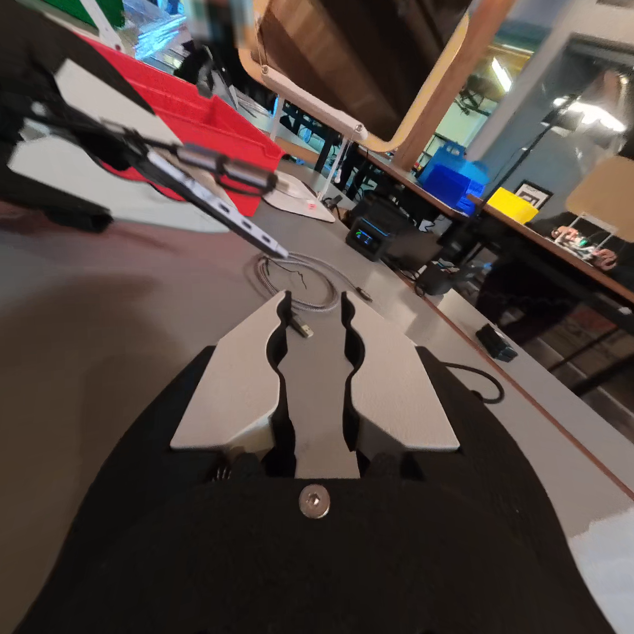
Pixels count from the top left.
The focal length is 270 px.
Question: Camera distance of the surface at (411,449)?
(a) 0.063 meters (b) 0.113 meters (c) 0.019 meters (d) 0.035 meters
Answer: (a) 0.063 meters

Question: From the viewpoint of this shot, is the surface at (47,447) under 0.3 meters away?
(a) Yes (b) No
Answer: (a) Yes

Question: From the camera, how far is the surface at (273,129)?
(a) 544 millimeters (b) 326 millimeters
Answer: (a) 544 millimeters

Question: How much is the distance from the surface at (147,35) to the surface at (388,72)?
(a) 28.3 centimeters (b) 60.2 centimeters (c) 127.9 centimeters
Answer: (b) 60.2 centimeters

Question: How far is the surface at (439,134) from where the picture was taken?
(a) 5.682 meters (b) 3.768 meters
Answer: (b) 3.768 meters

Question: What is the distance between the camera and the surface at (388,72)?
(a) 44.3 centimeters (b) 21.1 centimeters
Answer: (a) 44.3 centimeters

